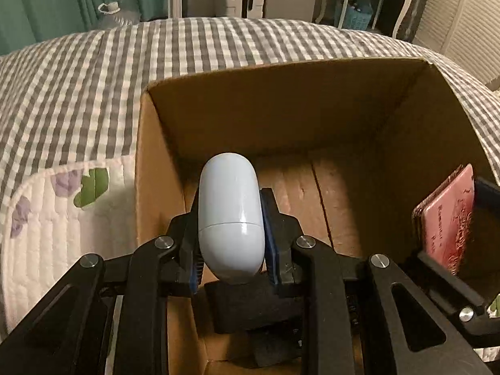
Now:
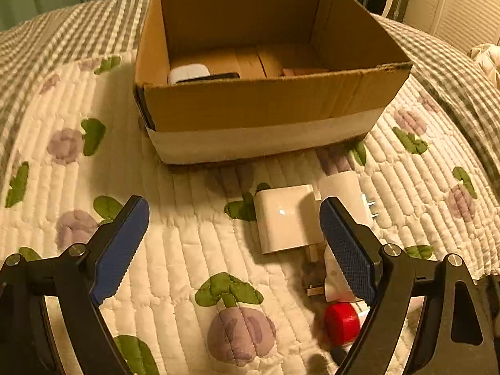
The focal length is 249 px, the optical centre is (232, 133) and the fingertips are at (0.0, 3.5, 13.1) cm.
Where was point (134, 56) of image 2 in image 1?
[128, 173]
